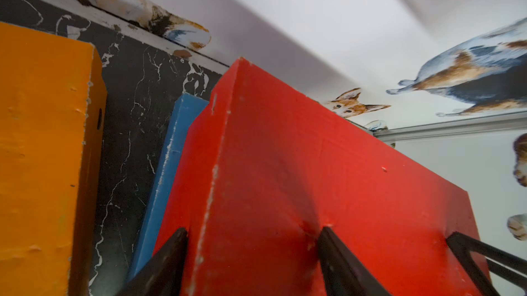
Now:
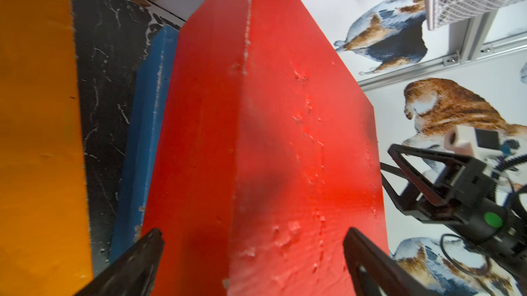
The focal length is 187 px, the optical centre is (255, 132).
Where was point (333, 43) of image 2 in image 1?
[397, 82]
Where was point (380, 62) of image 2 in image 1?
[471, 104]
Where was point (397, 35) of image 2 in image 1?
[502, 75]
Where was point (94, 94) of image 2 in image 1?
[127, 146]
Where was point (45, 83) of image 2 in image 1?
[49, 173]
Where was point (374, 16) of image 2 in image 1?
[461, 54]
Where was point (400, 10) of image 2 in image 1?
[507, 45]
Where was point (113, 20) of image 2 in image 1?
[155, 75]
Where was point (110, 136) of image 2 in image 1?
[135, 186]
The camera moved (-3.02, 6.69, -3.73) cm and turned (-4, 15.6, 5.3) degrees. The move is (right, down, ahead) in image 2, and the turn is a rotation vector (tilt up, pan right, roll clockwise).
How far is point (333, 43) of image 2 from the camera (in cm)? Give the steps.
Same point in image 1: (397, 82)
Lens distortion: small, but non-square pixels can throw off triangulation
Depth by eye: about 47.7 cm
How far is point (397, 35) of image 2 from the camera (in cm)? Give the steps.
Same point in image 1: (502, 75)
Lens distortion: small, but non-square pixels can throw off triangulation
Depth by eye: about 45.4 cm
